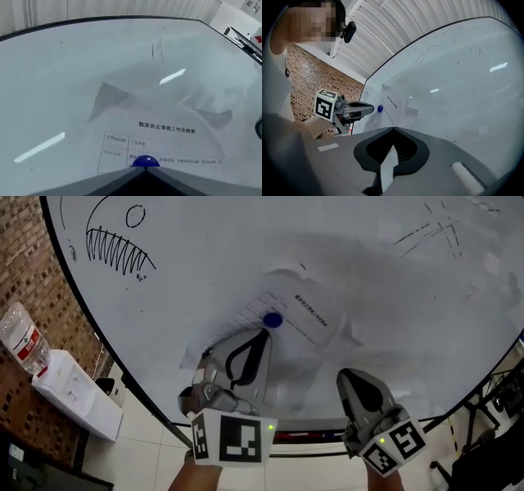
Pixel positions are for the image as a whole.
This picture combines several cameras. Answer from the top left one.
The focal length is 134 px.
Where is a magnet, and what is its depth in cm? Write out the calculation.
Location: (144, 162)
Edge pixels: (133, 161), (158, 161)
Span in the image = 158 - 133 = 25 px
Physical span ~ 2.5 cm
Distance from the camera = focal length * physical span / span in the image = 134 * 2.5 / 25 = 13.4 cm
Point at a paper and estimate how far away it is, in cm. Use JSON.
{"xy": [164, 135], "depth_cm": 15.5}
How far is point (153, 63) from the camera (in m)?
0.245
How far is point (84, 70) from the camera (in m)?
0.188
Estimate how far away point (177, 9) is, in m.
2.331
